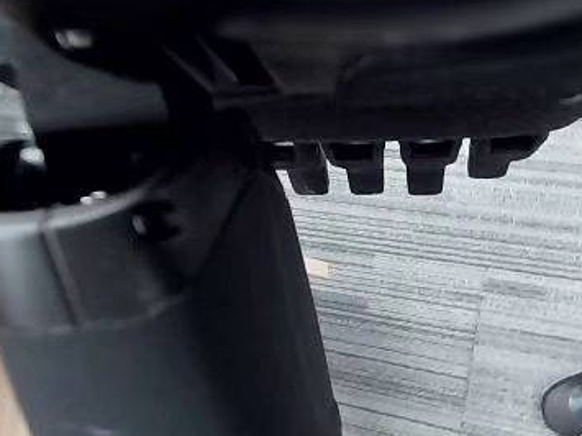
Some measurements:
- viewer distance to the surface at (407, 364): 56.8 centimeters
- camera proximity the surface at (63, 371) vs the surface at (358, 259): the surface at (63, 371)
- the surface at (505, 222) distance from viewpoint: 54.7 centimeters
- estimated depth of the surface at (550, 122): 7.4 centimeters
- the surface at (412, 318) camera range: 57.5 centimeters
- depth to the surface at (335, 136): 7.3 centimeters
